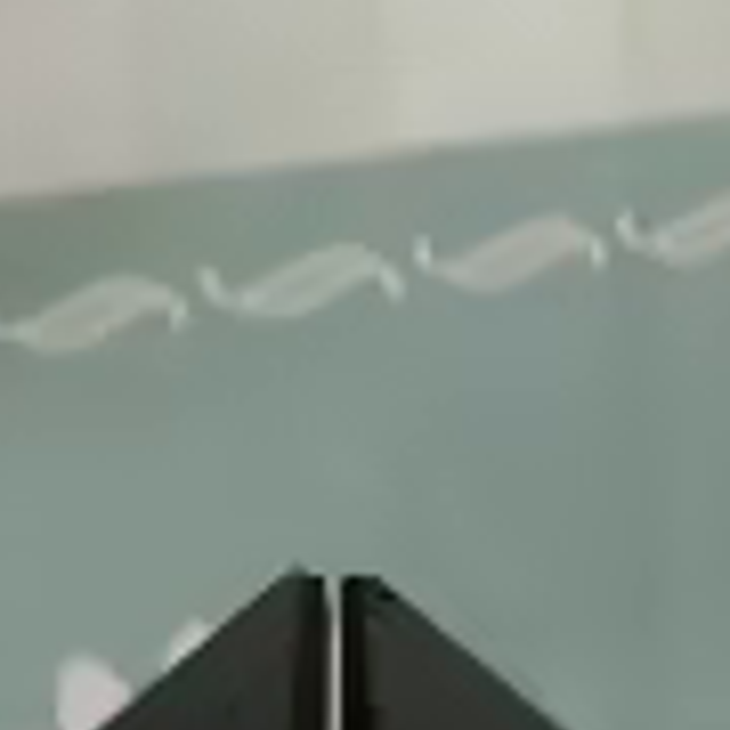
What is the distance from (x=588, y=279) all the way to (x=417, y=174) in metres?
0.035

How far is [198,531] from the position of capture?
0.313 meters

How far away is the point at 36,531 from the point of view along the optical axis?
305mm

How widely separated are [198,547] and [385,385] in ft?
0.130

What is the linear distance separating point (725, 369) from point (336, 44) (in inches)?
3.51

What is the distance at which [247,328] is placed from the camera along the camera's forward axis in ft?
1.004

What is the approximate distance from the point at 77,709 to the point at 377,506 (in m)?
0.058

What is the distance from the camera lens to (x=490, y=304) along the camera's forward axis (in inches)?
12.44

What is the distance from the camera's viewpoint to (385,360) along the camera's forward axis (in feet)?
1.029

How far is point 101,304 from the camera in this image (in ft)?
0.978

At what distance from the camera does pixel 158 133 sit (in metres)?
0.293

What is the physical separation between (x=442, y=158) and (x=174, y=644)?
90mm

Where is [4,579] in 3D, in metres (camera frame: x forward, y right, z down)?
(0.306, -0.057, 0.034)

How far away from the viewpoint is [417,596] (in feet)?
1.070

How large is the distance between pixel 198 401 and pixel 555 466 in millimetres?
63

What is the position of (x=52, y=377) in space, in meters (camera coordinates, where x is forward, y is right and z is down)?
(0.299, -0.048, 0.002)

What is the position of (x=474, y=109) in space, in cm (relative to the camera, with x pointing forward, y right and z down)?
(30.6, 1.7, -4.0)

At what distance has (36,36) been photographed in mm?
284
